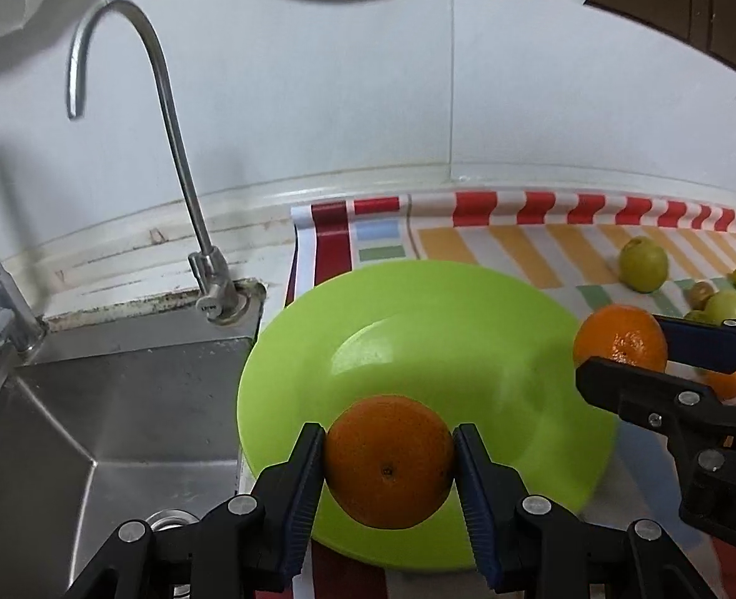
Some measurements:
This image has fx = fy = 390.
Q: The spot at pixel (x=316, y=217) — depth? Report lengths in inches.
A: 14.0 in
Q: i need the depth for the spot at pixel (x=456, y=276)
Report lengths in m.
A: 0.283 m
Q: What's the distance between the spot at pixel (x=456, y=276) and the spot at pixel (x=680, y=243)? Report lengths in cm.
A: 32.7 cm
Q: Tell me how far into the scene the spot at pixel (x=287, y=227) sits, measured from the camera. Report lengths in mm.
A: 370 mm
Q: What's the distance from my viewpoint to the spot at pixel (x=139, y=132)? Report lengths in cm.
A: 30.1 cm
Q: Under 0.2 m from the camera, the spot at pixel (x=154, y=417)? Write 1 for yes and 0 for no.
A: 0
